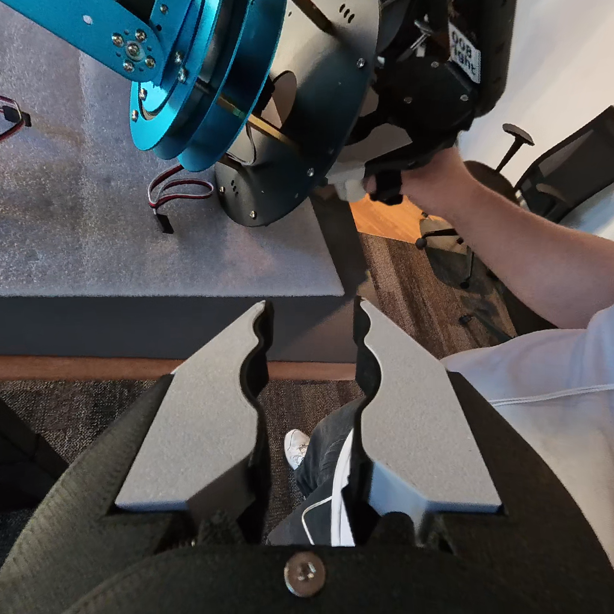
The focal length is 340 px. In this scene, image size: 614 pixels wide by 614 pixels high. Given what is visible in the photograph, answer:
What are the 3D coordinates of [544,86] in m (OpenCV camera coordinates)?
(1.548, -1.402, 2.330)

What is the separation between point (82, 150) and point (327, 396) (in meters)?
1.286

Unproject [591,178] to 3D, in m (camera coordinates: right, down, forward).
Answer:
(1.521, -0.663, 1.860)

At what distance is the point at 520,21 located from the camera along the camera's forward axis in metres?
2.562

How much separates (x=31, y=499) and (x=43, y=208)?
1.035 meters

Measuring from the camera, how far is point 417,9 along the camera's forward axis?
0.820 feet

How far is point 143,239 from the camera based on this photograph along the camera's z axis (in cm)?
22.8

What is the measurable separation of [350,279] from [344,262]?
0.017 metres

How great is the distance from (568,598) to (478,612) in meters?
0.016

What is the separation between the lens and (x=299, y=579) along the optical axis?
0.160ft

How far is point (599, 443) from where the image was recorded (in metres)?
0.181

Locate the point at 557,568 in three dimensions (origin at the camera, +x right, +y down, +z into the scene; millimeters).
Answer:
(39, 41, 49)

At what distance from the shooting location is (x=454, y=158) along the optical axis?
325mm

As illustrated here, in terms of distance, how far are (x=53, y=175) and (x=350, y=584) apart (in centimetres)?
27.5

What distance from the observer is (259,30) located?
0.179 meters

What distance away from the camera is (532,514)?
0.057 metres

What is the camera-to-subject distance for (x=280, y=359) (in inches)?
8.60
